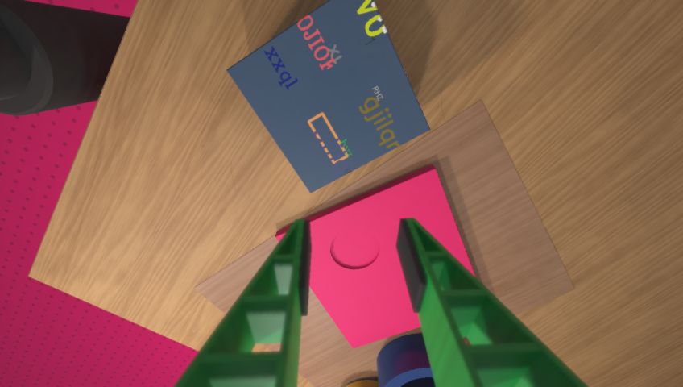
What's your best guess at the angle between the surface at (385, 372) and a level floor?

About 90 deg

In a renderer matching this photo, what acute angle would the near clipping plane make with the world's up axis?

About 64 deg

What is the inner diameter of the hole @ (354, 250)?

About 2.1 inches

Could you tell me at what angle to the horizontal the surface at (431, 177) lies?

About 0 deg

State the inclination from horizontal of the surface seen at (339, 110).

About 0 deg

